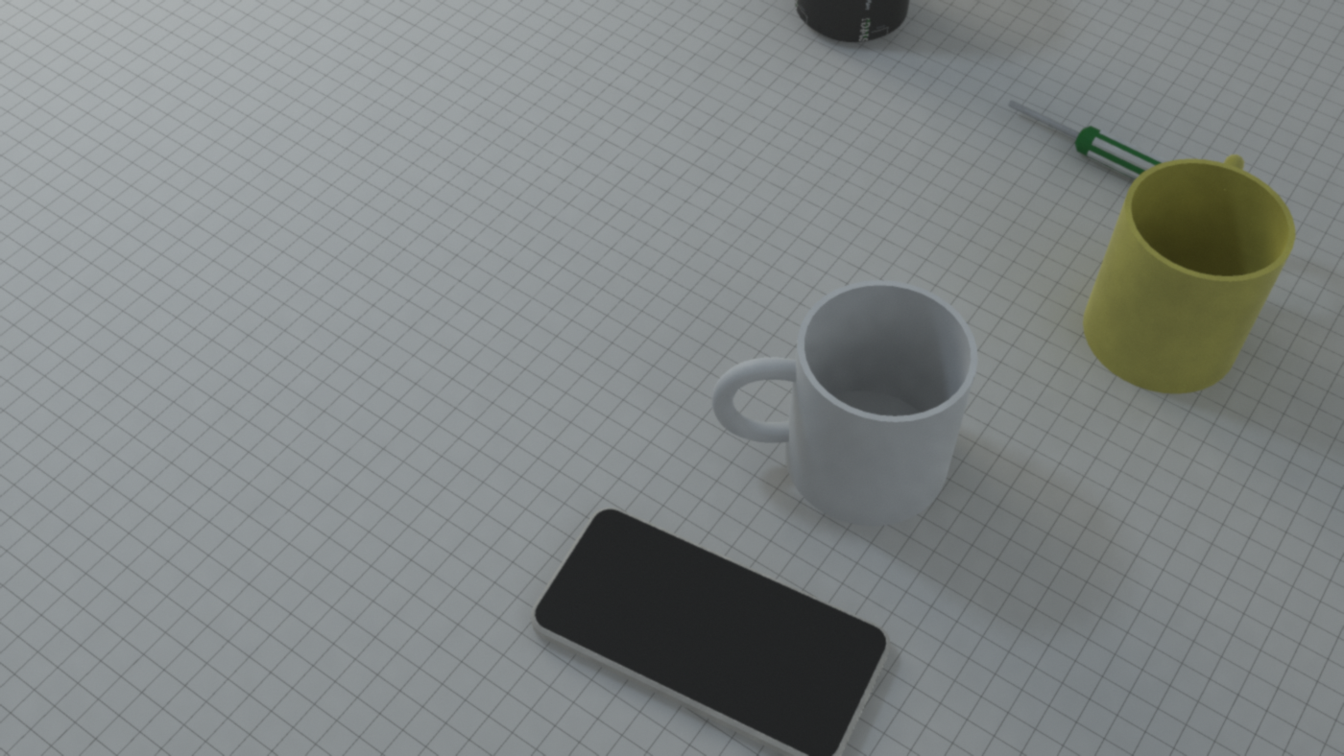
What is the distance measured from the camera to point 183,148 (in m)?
0.837

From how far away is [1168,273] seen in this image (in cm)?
67.4

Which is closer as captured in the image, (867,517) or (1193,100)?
(867,517)

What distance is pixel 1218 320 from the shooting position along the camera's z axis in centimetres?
68.9

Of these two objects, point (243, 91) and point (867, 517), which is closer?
point (867, 517)

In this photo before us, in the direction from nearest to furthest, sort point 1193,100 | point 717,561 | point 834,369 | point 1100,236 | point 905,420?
point 905,420
point 717,561
point 834,369
point 1100,236
point 1193,100

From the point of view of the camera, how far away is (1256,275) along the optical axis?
667 mm

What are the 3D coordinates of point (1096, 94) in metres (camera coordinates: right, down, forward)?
(0.252, -0.168, 0.867)

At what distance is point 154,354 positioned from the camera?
74.7 centimetres

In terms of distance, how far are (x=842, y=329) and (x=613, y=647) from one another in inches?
7.14

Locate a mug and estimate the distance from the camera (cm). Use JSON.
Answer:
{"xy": [1172, 304], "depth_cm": 68.6}

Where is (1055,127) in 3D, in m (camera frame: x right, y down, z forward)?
(0.219, -0.144, 0.837)

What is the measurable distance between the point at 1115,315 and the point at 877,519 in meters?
0.160

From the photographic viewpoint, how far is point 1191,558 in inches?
26.68

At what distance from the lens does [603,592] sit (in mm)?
657

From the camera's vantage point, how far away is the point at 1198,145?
841 mm

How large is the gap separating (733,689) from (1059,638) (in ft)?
0.490

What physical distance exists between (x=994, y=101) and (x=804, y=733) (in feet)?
1.379
